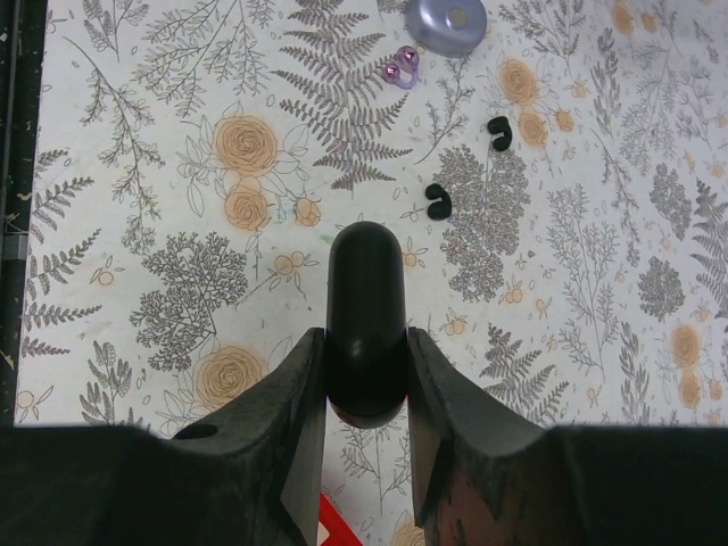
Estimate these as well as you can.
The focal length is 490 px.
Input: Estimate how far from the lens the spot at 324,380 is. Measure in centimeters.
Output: 13.6 cm
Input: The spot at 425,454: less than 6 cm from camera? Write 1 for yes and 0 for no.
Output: 0
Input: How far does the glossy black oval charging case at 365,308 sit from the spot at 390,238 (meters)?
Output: 0.029 m
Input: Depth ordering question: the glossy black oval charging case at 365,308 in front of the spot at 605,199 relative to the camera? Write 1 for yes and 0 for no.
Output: 1
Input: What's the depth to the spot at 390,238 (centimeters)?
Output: 15.6 cm
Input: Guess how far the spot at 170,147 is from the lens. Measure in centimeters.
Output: 29.8 cm
